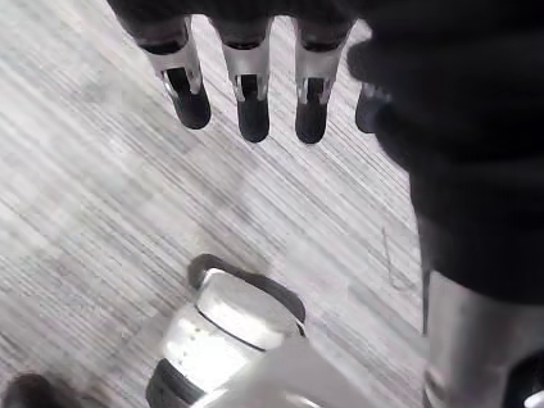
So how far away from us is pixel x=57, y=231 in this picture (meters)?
0.558 m
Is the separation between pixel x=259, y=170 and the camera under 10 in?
No
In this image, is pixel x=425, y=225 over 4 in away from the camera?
No
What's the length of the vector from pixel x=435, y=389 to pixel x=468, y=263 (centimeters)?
5.0 cm
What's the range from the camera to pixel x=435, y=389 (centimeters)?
10.6 cm
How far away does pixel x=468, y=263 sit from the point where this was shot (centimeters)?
7.8 cm
